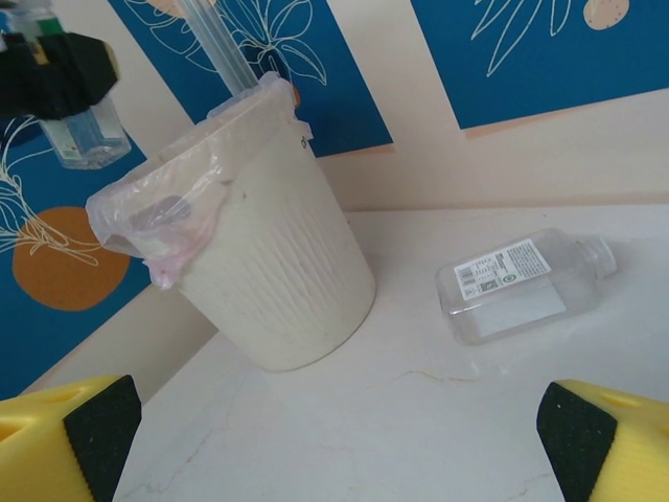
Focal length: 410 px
**The bottle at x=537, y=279 or the white label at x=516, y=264: which is wider in real life?**
the bottle

**How do I get the bottle at x=537, y=279 to the location of the white label at x=516, y=264? Answer in camera directions: left/right, up/down, forward/back.**
left by 0.5 centimetres, up by 1.3 centimetres, forward by 3.2 centimetres

